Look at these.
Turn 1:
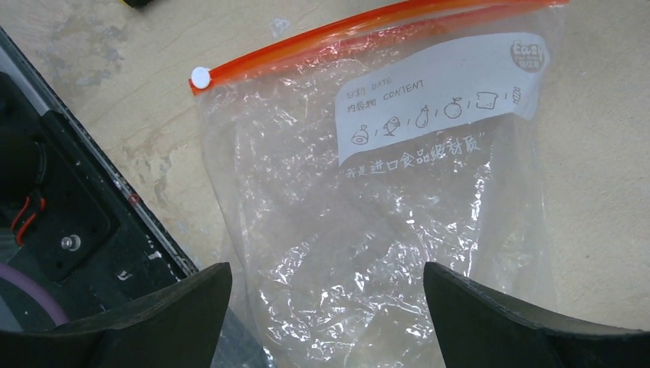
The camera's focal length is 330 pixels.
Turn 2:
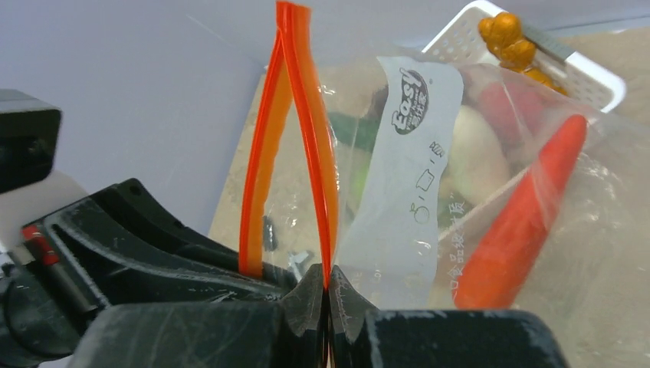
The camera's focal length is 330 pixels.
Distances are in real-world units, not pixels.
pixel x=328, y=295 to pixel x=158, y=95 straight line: 736 millimetres
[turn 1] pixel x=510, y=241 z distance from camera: 221 millimetres
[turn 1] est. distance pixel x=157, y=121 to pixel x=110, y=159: 53 millimetres
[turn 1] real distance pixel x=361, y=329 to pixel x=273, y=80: 197 millimetres
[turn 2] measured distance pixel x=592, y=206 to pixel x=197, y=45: 771 millimetres
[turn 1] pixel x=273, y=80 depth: 262 millimetres
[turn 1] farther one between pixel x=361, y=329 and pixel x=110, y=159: pixel x=110, y=159
